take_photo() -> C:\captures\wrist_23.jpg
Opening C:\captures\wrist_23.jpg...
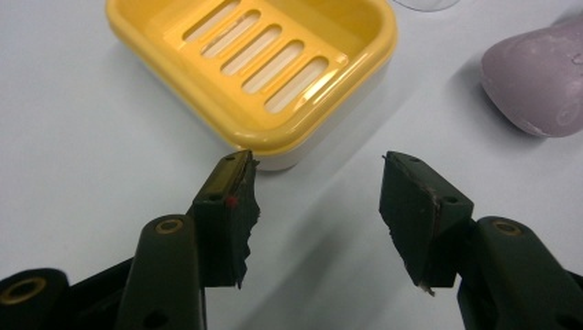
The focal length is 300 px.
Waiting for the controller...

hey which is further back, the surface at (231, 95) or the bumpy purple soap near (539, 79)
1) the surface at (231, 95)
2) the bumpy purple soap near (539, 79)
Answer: 1
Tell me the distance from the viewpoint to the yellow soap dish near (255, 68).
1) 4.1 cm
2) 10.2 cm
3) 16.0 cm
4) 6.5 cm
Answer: 3
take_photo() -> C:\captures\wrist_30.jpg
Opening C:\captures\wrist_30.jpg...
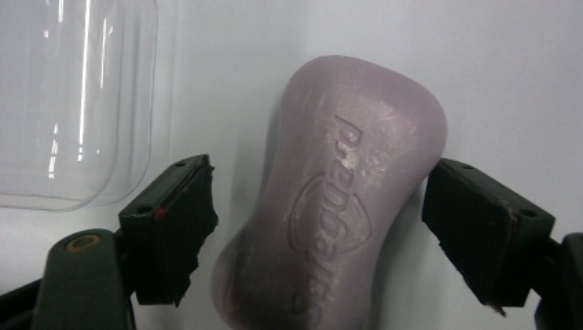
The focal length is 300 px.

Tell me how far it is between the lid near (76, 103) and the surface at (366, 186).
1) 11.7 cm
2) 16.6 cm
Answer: 1
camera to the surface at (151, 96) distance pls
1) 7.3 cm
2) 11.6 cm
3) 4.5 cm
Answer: 2
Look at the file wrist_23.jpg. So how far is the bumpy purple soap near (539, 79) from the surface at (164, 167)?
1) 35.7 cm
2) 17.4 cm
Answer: 2
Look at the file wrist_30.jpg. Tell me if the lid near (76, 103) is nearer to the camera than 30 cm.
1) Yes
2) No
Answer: 1
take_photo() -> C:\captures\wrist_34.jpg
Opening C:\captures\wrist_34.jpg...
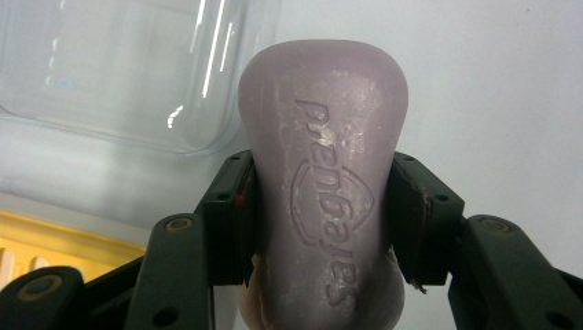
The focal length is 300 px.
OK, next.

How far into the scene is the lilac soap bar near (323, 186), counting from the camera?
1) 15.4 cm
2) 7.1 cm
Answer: 2
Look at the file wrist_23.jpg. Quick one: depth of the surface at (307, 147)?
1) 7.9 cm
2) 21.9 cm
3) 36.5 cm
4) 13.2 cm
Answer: 4
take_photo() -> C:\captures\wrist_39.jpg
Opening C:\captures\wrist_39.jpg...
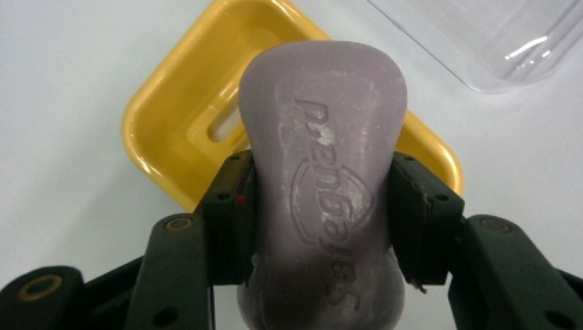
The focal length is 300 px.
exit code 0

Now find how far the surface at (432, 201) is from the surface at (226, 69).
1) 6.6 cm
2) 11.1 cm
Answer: 2
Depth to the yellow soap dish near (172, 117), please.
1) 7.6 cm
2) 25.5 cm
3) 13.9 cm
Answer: 3
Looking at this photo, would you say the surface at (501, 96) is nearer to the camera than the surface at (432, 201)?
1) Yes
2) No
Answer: 2
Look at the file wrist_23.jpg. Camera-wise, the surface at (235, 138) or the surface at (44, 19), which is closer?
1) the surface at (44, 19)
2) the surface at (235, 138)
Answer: 2
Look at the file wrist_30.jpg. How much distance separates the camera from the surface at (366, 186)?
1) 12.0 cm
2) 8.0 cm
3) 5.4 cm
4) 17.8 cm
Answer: 2
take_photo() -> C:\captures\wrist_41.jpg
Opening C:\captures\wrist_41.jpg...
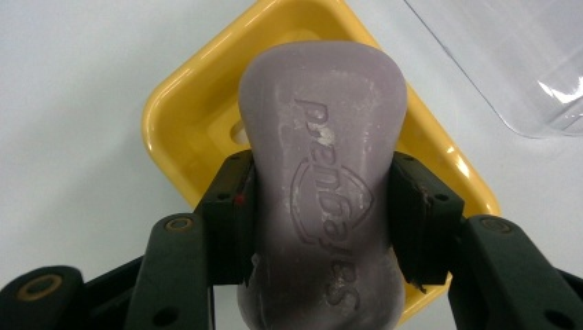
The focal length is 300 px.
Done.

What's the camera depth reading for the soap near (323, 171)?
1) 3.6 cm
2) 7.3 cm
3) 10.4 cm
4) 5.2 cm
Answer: 2
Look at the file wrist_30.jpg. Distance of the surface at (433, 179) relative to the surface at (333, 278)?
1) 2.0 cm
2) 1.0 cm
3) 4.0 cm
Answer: 3
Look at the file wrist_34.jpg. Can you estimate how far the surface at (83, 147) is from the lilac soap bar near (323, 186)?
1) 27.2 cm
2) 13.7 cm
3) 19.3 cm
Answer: 2
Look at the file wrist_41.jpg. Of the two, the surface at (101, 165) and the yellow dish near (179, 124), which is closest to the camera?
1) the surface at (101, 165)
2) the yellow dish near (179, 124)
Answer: 2
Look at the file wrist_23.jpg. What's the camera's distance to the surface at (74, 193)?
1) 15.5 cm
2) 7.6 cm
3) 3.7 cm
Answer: 1
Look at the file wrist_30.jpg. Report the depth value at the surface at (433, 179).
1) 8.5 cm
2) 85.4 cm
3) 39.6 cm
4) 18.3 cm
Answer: 1
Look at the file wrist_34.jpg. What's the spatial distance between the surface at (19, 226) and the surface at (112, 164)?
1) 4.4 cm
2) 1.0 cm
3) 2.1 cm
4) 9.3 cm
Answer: 1
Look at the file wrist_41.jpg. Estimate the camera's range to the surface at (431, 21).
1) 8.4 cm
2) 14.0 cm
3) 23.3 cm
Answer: 2
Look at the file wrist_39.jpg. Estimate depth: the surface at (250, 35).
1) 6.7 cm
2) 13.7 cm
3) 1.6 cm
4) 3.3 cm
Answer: 2
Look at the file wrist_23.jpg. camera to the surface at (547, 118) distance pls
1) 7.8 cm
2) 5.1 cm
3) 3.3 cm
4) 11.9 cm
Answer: 4
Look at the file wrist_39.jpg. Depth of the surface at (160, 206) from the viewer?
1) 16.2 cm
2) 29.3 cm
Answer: 1
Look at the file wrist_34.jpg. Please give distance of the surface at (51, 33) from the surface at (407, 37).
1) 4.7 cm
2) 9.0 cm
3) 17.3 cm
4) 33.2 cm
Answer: 3
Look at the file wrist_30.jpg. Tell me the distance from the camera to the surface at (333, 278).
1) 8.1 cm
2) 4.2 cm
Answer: 1
